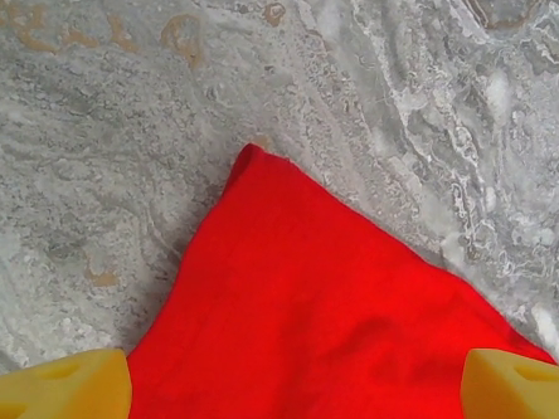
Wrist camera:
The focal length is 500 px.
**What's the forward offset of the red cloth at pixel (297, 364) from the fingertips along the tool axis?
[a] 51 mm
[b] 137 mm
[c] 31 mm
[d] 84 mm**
a

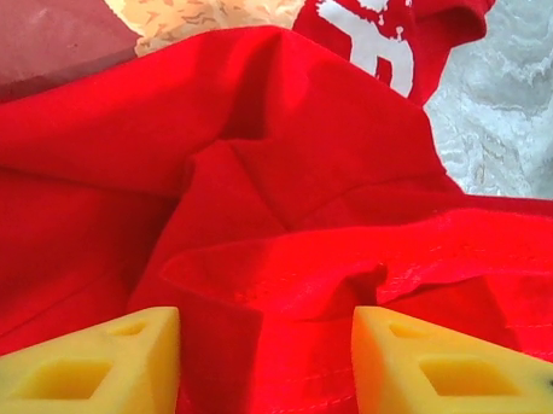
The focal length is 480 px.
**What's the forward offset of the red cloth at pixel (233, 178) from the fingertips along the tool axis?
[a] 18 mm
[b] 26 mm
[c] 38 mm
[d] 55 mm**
d

